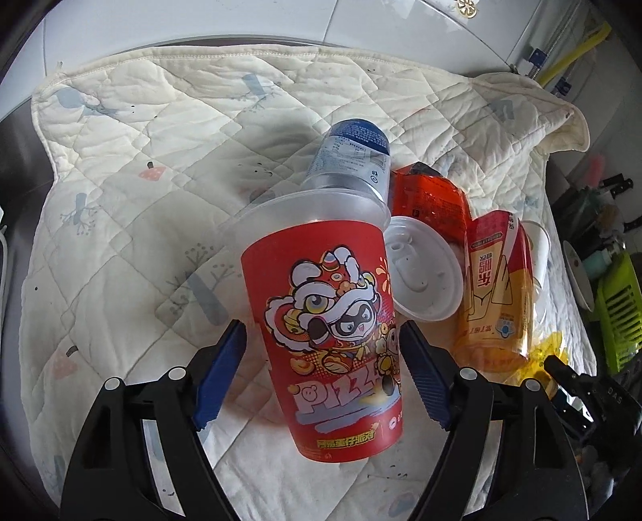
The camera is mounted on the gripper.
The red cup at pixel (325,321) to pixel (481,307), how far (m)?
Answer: Somewhere around 0.135m.
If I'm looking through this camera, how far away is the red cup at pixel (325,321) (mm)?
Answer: Maybe 87mm.
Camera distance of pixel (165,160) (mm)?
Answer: Maybe 191mm.
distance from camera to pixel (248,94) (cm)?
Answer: Roughly 19.7cm from the viewpoint.
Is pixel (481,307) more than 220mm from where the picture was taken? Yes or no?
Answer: No.
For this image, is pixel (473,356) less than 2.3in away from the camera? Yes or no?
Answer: No.
